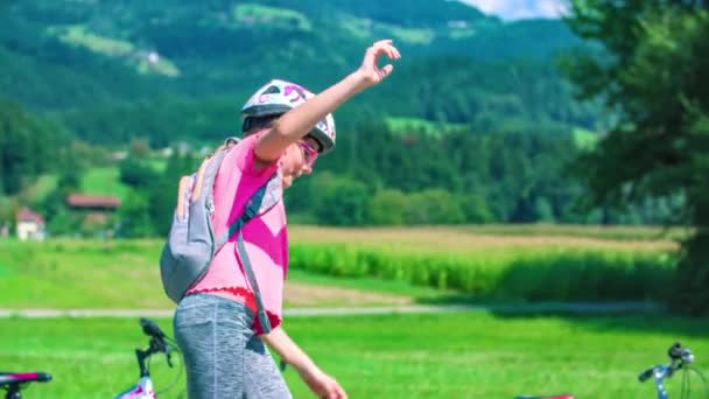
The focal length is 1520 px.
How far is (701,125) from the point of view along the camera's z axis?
3291 centimetres

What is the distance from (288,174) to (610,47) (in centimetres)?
3526

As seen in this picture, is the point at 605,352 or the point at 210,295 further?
the point at 605,352

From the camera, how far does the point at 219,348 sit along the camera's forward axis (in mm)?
4508

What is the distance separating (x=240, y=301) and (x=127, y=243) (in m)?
63.8

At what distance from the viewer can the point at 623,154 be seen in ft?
126

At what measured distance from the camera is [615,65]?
1523 inches

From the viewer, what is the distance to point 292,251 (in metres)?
61.4

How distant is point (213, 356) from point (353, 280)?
2025 inches

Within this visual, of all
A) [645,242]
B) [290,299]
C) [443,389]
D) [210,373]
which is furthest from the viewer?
[645,242]

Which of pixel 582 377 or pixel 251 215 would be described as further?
pixel 582 377

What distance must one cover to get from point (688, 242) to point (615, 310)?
135 inches

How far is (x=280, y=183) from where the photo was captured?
472 centimetres

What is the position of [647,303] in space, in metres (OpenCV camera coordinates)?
(8.16, 2.90, 42.34)

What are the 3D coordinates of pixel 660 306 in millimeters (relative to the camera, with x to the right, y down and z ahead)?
(8023, 2797, 39906)

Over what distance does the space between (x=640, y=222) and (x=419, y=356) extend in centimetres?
5233

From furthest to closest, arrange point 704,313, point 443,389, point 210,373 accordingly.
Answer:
point 704,313
point 443,389
point 210,373

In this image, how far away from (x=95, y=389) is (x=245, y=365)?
10.4m

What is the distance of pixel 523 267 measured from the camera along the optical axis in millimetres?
48125

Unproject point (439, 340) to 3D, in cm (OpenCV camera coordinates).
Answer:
(169, 281, 3042)

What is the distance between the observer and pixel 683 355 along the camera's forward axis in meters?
6.24

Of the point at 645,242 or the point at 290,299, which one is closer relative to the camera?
the point at 290,299

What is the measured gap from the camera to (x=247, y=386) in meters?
4.56
